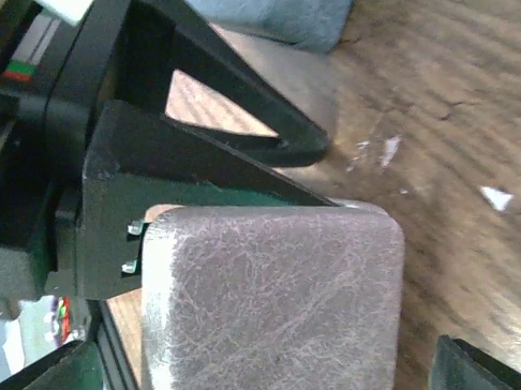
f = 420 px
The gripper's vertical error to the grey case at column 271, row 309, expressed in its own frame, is 0.014 m up.
